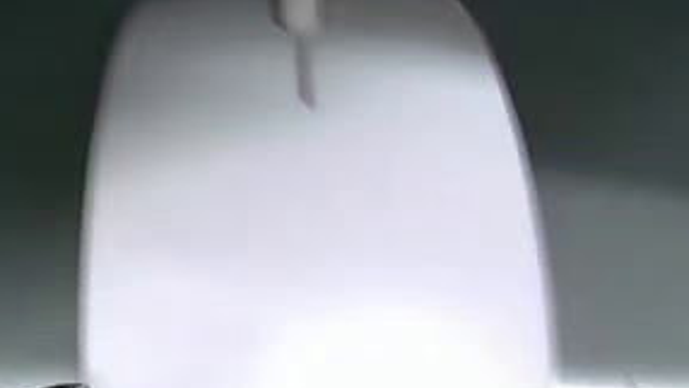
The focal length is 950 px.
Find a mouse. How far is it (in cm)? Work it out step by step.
Position in the image: (309, 256)
Edge pixels: (80, 262), (545, 262)
Size in the image = 545 - 80 = 465 px
True size: about 5.4 cm
Depth = focal length * true size / size in the image = 950 * 5.4 / 465 = 11.0 cm
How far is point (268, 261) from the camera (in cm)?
10.7
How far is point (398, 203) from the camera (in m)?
0.11
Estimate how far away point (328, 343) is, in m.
0.10
